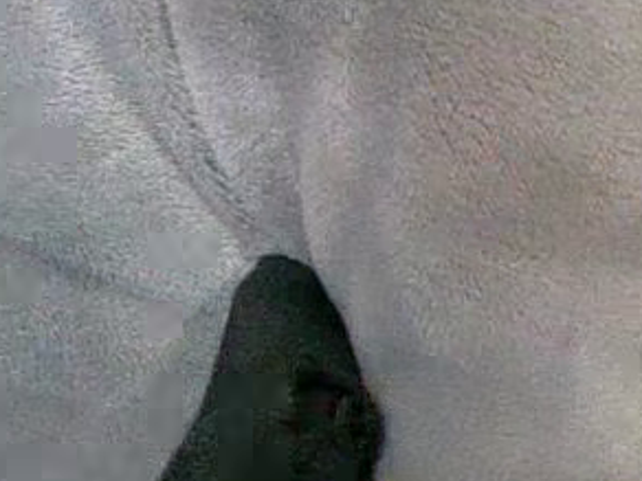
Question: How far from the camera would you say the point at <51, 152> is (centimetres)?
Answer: Approximately 9.8 centimetres

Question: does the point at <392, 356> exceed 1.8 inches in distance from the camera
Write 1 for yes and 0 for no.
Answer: 1

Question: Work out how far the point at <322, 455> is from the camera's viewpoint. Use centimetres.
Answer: Approximately 6.5 centimetres

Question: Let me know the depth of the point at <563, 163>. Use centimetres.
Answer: Approximately 6.7 centimetres

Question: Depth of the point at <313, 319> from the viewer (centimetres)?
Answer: Approximately 8.1 centimetres

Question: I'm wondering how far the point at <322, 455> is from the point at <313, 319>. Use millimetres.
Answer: Approximately 18 millimetres

